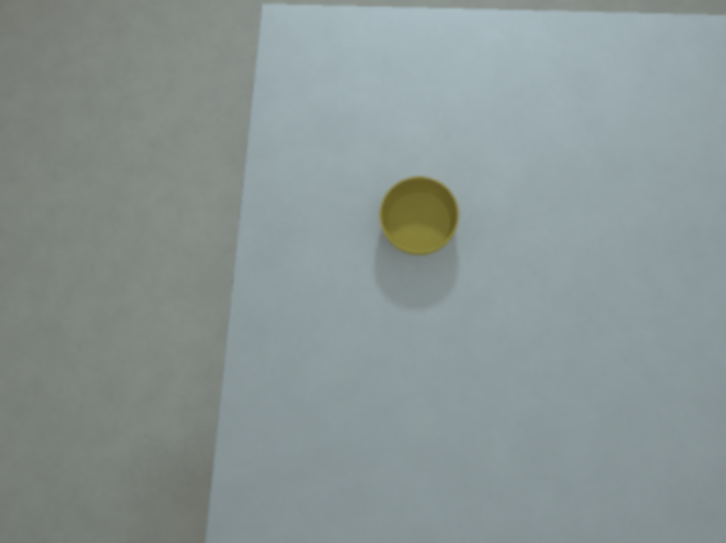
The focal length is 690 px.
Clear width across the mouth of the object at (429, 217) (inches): 3.9 in
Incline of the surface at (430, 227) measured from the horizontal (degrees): 0 degrees
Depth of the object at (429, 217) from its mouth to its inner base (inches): 1.5 in
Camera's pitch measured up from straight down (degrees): 12 degrees
